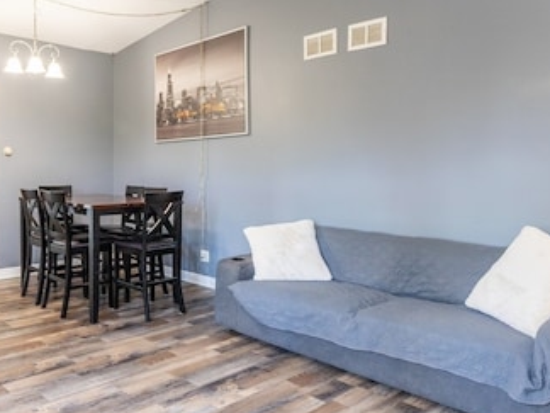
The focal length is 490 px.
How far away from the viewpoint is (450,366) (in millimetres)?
2704

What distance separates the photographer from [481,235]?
11.1 ft

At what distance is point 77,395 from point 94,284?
1.23 m

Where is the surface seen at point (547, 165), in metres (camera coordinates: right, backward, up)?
(1.48, -3.17, 0.25)

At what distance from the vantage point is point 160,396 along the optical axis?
2609 millimetres

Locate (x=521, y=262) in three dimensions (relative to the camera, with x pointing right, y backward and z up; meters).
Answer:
(1.25, -2.96, -0.28)

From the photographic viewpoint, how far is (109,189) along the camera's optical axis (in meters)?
5.83

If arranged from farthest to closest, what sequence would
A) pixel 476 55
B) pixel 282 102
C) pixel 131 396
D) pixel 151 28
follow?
pixel 151 28 → pixel 282 102 → pixel 476 55 → pixel 131 396

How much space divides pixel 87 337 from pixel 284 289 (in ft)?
4.70

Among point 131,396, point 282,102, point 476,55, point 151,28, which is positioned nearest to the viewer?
point 131,396

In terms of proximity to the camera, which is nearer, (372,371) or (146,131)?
(372,371)

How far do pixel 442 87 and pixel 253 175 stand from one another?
169 cm

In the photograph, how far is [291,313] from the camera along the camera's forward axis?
319 centimetres

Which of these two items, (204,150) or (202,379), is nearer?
(202,379)

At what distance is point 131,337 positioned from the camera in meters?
3.44

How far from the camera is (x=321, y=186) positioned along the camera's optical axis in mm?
4046

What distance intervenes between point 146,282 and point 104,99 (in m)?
2.84

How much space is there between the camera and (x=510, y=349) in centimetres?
257

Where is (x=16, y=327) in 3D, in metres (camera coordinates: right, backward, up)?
(-1.96, -3.45, -0.92)

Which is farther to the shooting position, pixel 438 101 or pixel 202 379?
pixel 438 101

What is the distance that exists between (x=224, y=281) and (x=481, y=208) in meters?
1.72

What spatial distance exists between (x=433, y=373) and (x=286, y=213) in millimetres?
1784

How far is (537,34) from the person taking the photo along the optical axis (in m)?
3.13
